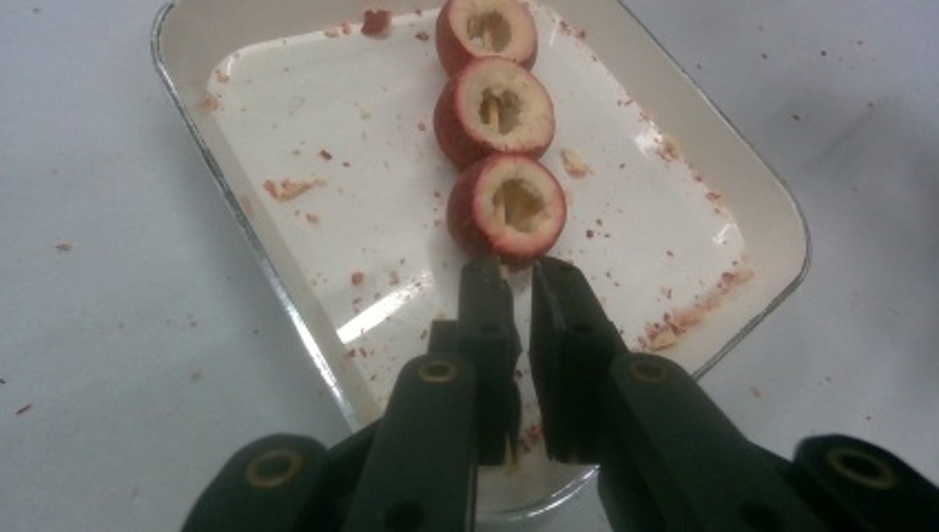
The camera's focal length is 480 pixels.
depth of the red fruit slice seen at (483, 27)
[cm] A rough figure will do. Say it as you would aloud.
Fourteen centimetres

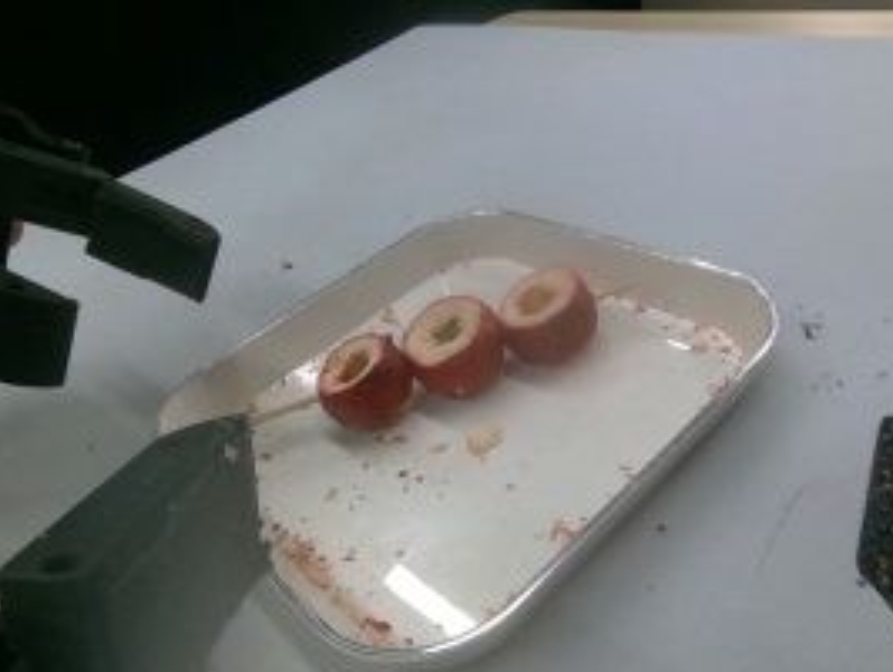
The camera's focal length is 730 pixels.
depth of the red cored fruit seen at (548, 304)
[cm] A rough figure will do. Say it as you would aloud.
Twenty-two centimetres

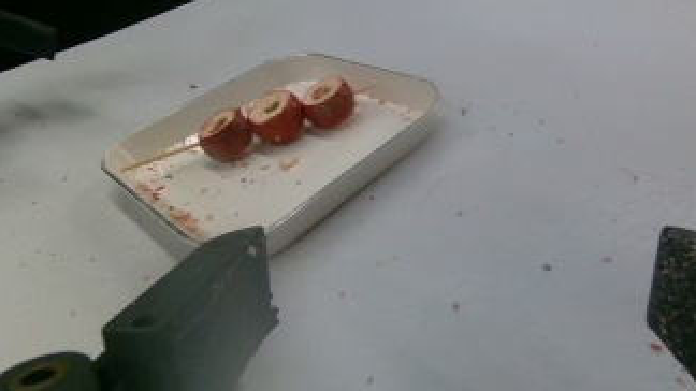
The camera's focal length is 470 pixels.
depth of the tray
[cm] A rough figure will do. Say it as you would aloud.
Twenty-three centimetres

